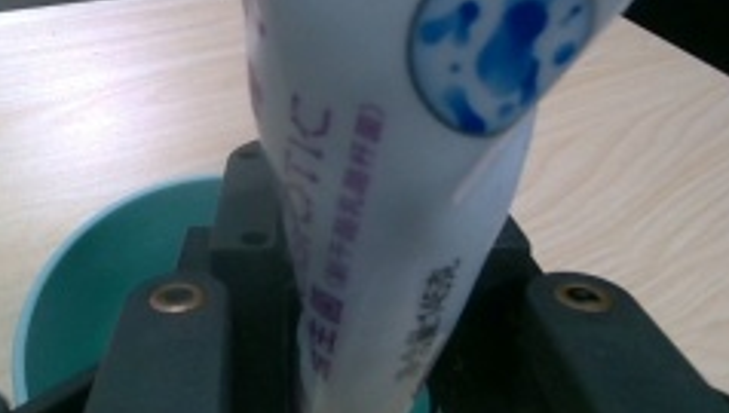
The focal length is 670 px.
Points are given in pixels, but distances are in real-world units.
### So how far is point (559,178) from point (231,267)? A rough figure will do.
31 cm.

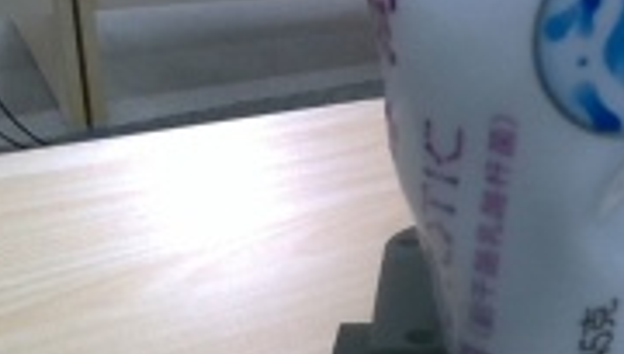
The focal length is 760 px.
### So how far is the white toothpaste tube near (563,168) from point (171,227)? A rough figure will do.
30 cm.

